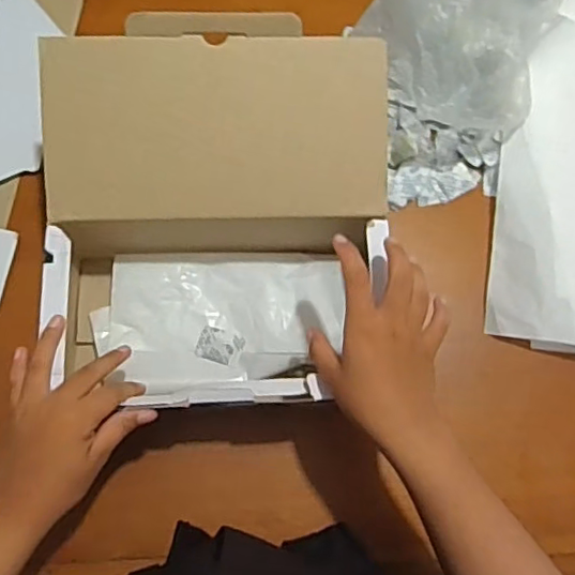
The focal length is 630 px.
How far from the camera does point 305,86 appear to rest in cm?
50.6

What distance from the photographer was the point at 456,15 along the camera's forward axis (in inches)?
21.57

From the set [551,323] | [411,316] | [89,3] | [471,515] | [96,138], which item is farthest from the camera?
[89,3]

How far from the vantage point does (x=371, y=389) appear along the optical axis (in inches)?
17.26

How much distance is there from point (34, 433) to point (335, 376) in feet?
0.71

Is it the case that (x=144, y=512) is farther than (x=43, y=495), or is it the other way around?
(x=144, y=512)

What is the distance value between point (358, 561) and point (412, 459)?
12.1cm

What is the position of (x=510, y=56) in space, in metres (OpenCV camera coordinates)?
(0.200, -0.208, 0.565)

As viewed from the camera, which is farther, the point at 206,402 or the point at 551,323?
the point at 551,323

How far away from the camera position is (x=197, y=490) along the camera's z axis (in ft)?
1.84

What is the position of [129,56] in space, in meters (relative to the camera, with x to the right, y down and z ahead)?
(-0.126, -0.184, 0.502)

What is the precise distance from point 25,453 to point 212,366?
179 mm

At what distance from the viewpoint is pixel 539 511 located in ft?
1.87

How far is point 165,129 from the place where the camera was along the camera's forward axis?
1.704 ft

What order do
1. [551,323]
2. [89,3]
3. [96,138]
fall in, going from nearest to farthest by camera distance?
[96,138] → [551,323] → [89,3]

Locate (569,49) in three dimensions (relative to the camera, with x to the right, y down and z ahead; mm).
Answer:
(298, -252, 666)

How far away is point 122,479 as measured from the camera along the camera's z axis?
555 mm

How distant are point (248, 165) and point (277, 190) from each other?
31mm

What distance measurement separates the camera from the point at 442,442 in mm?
422

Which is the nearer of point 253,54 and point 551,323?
point 253,54

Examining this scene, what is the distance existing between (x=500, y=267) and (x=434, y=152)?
13.3 cm

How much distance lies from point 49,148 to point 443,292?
1.245 feet

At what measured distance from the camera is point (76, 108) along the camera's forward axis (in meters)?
0.51
